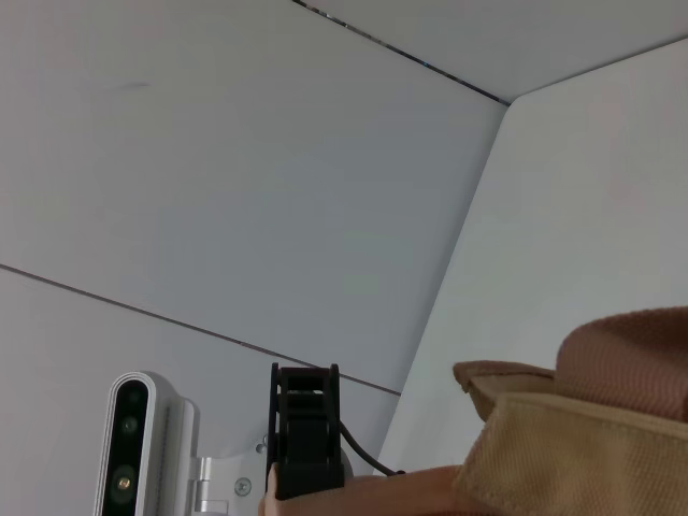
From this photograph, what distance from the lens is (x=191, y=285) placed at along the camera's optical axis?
0.756 meters

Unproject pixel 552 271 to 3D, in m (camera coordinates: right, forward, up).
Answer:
(0.187, 0.610, -0.011)

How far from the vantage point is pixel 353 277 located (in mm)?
809

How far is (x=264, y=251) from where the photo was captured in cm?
77.7

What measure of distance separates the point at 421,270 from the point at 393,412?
18.4cm

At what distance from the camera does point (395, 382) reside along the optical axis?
83.3cm

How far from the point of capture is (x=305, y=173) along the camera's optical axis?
786 mm

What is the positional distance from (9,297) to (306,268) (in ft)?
1.070

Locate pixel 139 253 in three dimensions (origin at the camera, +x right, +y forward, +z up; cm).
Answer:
(-23.9, 73.8, 0.7)

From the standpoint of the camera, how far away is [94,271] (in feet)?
2.382

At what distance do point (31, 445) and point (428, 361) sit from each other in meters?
0.453

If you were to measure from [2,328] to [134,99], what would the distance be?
11.26 inches

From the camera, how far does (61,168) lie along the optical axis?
0.712 metres

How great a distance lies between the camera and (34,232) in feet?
2.324

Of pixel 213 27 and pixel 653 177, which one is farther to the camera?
pixel 213 27

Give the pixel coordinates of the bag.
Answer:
(581, 430)

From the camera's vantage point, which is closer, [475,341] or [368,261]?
[475,341]

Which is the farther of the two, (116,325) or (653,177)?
(116,325)
